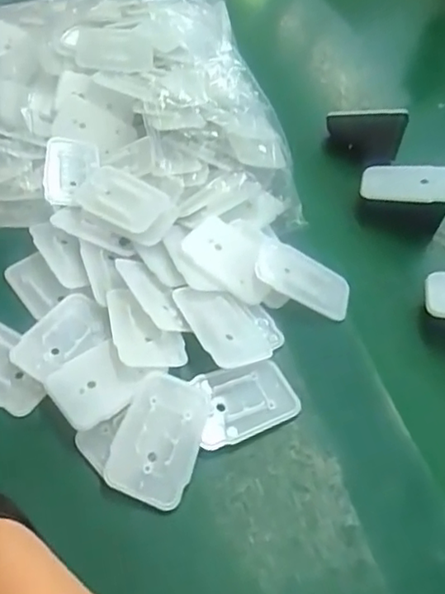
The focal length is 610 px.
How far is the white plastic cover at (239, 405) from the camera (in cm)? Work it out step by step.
Endpoints: (201, 435), (301, 407)
Actual size ≈ 6.2 cm
Size in pixels = √((301 - 201)² + (435 - 407)²) = 104 px
Distance from the camera = focal length × actual size / size in pixels = 610 × 6.2 / 104 = 36.4 cm
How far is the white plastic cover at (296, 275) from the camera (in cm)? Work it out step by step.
Endpoints: (258, 255), (348, 304)
Actual size ≈ 7.2 cm
Size in pixels = √((348 - 258)² + (304 - 255)²) = 102 px
Distance from the camera = focal length × actual size / size in pixels = 610 × 7.2 / 102 = 43.1 cm
